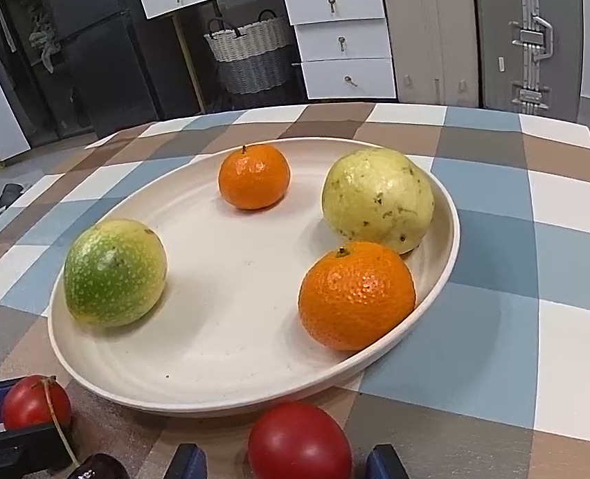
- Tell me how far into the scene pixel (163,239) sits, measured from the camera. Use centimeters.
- I'd say 25.9 centimeters.
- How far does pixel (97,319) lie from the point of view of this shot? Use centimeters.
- Approximately 18.3 centimeters.
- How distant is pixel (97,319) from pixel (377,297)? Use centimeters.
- That's roughly 12.8 centimeters.
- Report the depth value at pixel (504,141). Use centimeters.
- It's 31.6 centimeters away.
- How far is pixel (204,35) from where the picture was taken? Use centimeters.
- Estimated at 195.9 centimeters.
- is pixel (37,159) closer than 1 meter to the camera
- no
